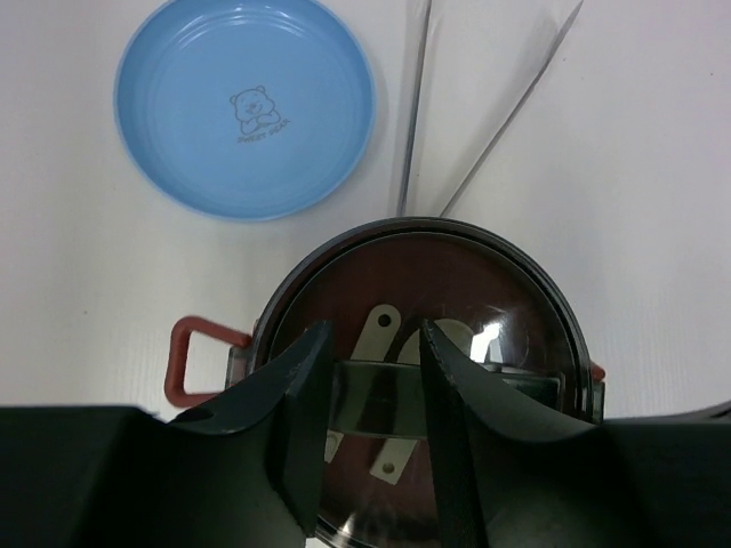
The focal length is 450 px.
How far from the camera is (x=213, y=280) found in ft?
1.147

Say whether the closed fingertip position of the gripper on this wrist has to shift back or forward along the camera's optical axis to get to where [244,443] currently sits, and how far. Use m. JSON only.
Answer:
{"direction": "back", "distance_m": 0.092}

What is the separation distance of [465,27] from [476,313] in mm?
317

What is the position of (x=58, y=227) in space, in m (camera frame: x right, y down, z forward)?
(-0.243, -0.037, 0.343)

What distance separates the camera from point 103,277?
0.342 meters

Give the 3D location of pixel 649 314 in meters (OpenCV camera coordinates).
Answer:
(0.239, 0.034, 0.380)

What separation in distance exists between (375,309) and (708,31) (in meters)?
0.463

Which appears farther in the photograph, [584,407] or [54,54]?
[54,54]

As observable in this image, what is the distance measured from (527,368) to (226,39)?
34.8 cm

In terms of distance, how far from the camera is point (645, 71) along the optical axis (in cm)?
40.7

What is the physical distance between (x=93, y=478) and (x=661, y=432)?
0.042m

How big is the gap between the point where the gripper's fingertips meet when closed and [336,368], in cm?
2.6

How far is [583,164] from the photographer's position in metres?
0.390

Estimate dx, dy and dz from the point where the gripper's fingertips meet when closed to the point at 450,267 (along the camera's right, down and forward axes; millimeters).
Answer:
(32, -22, 39)

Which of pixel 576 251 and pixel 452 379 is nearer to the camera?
pixel 452 379

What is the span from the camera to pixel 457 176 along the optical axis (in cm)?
37.8

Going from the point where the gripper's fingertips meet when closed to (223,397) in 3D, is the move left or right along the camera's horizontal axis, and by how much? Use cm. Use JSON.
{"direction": "left", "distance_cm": 2.9}

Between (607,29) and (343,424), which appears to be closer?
(343,424)

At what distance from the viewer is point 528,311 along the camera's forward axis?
0.608 feet

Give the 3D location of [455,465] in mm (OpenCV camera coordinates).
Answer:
(16, 36, 84)

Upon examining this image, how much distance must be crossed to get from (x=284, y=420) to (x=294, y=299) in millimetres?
110

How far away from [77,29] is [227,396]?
1.366 feet

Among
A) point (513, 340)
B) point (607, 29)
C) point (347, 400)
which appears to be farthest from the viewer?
point (607, 29)

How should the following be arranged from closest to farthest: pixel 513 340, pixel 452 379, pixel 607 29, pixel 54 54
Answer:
1. pixel 452 379
2. pixel 513 340
3. pixel 54 54
4. pixel 607 29

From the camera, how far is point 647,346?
1.237 ft

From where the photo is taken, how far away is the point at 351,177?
1.213ft

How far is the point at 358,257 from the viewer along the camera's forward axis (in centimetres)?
18.9
